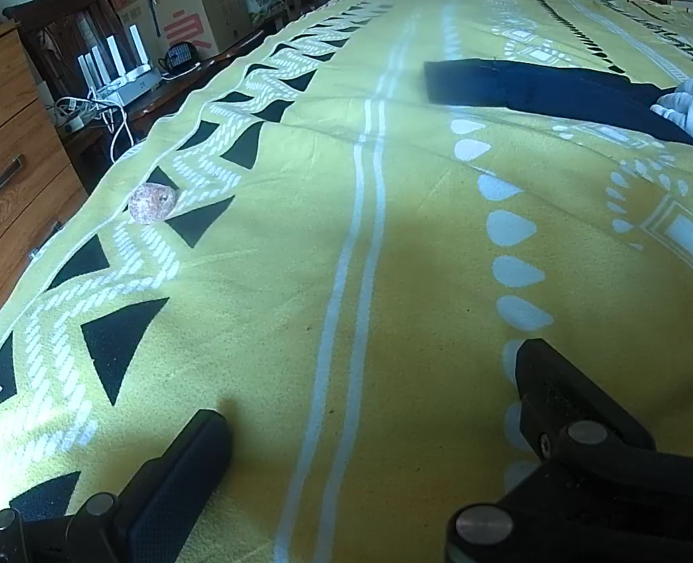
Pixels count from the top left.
Question: Can you tell how far the yellow patterned bedspread near (288, 227) is from the camera?
Answer: About 17.6cm.

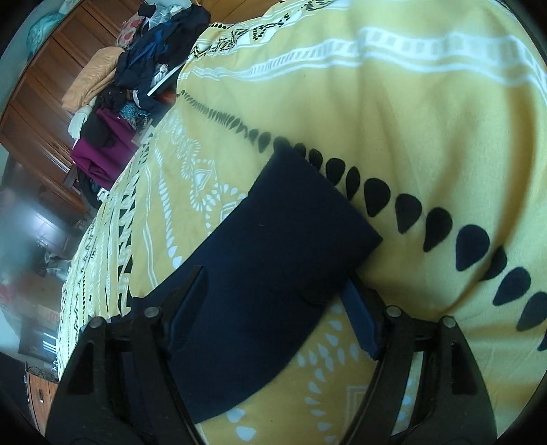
Question: Can you tell how far pixel (381, 330) is from the camera?
Answer: About 6.5cm.

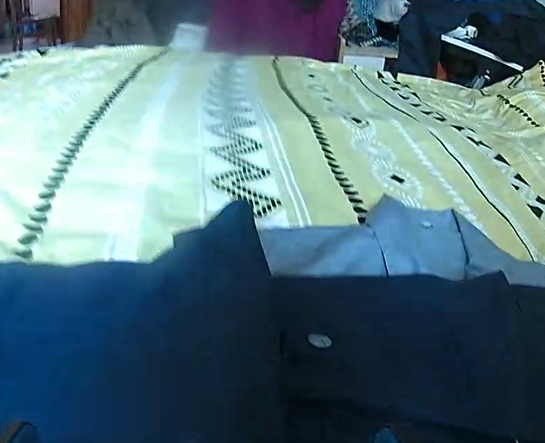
Question: Can you tell how far pixel (27, 158) is from the camera?
Answer: About 47.6cm.

